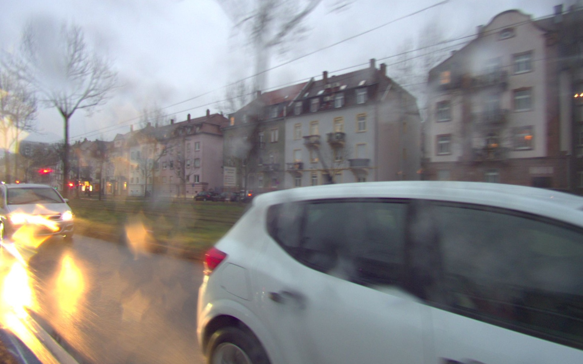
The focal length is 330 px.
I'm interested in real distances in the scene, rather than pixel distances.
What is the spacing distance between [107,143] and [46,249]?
37050 mm

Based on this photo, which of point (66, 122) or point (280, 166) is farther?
point (280, 166)

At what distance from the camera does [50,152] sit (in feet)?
190

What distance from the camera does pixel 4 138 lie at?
2376cm

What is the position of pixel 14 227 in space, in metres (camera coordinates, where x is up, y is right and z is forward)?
(-1.23, -7.61, 8.82)

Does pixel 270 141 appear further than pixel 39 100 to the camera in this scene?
Yes

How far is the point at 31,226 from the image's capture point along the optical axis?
9.06 m

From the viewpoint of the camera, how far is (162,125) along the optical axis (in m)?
31.6

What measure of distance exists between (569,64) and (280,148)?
45.9m

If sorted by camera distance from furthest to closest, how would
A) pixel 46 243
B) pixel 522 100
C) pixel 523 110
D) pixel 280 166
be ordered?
pixel 280 166 > pixel 522 100 > pixel 523 110 > pixel 46 243

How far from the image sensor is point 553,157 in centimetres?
2925

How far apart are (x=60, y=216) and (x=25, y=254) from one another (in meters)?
1.31

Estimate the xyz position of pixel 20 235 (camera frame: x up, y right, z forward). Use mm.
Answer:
(-1469, -7627, 9039)

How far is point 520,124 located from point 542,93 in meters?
2.94

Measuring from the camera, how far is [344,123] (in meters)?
42.6

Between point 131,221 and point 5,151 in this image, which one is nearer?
point 131,221

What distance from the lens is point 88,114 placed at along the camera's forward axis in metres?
14.8

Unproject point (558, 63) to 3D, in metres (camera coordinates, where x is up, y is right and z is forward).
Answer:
(1.29, 3.00, 3.85)

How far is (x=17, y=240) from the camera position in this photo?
8.92 metres

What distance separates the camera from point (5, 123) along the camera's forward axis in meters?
23.7

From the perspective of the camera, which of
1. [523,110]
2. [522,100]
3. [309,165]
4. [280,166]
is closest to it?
[523,110]

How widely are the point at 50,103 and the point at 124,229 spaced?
10.9 m

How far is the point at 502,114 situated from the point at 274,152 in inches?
1145
